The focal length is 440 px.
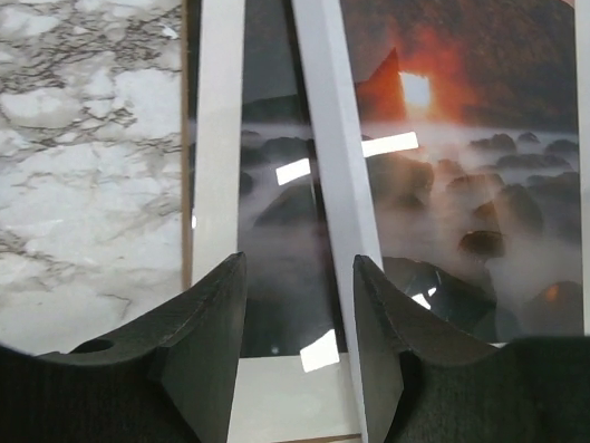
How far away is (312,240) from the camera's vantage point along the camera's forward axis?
27.1 cm

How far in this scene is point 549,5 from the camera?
316 millimetres

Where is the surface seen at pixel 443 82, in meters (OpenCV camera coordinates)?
(0.103, -0.096, 0.293)

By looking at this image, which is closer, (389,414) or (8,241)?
(389,414)

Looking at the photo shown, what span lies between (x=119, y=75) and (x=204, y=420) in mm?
217

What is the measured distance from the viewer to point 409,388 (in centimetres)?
6.1

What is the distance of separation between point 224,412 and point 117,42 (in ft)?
0.731

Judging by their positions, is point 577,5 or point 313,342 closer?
point 313,342

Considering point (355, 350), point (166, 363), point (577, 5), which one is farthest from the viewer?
point (577, 5)

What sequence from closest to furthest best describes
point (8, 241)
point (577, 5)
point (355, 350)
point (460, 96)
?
point (8, 241) < point (355, 350) < point (460, 96) < point (577, 5)

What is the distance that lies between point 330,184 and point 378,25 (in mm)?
117

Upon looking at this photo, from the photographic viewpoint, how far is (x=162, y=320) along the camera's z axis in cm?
9.2

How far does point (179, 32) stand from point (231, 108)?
55 mm

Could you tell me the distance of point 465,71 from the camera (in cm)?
29.8

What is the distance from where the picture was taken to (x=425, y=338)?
0.078 metres

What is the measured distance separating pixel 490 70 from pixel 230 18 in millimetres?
184

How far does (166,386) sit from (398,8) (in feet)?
0.953

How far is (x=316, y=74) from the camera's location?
0.842 ft

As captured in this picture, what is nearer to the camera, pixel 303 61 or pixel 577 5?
pixel 303 61

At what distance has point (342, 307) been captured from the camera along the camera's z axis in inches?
10.59

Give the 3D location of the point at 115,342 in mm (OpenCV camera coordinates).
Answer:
(-32, 21, 79)

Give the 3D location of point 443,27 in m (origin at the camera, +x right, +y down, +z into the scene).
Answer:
(0.104, -0.136, 0.295)

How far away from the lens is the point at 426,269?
286 mm
